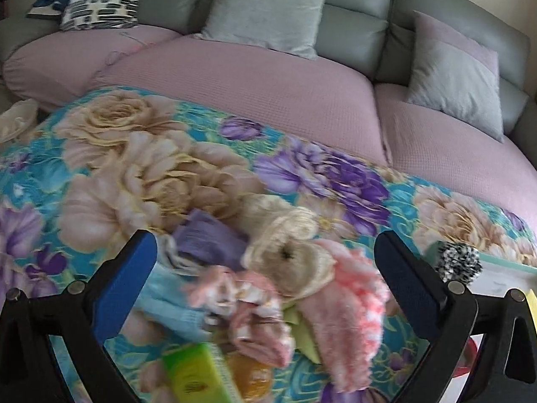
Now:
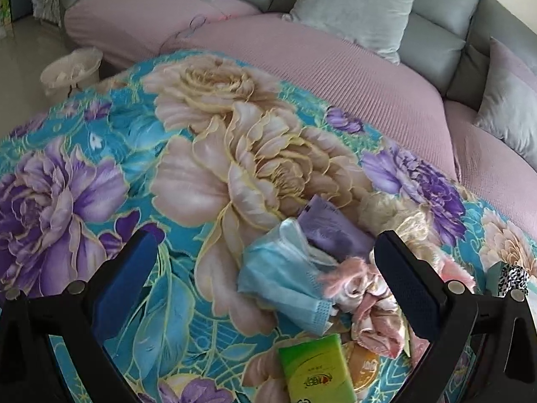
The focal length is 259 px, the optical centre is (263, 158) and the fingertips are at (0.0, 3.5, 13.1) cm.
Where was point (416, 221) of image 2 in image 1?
[293, 220]
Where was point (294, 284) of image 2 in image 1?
[164, 296]
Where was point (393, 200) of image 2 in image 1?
[276, 202]
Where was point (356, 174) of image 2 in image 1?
[247, 181]
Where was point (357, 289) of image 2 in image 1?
[225, 298]
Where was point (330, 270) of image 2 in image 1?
[192, 280]
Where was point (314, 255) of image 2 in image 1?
[182, 267]
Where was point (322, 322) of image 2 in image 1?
[195, 331]
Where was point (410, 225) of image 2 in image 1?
[285, 225]
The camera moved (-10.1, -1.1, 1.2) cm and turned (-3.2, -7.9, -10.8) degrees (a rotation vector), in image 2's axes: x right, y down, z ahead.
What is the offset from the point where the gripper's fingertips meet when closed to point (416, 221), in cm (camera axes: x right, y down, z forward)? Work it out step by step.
Match in image 1: (293, 220)
Lens distortion: too large to triangulate
Depth ≈ 21.6 cm
Right of the camera ≈ 14.9 cm
Down from the camera ≈ 6.2 cm
Offset = (right, down, depth) - fingertips = (14.9, 6.2, 21.6) - (0.0, 3.5, 13.1) = (14.9, 2.7, 8.5) cm
Would closing now pinch that exact spot? no
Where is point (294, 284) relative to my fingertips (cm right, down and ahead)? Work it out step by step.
Match in image 1: (164, 296)
Lens distortion: too large to triangulate
Depth ≈ 18.8 cm
Right of the camera ≈ 2.4 cm
Down from the camera ≈ 10.0 cm
Offset = (right, down, depth) - fingertips = (2.4, 10.0, 18.8) - (0.0, 3.5, 13.1) = (2.4, 6.5, 5.7) cm
Would closing now pinch that exact spot? no
